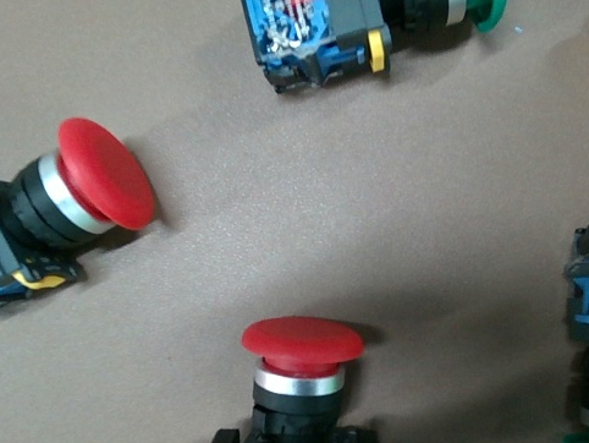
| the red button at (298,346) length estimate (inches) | 1.5 |
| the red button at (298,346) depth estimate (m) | 0.141 |
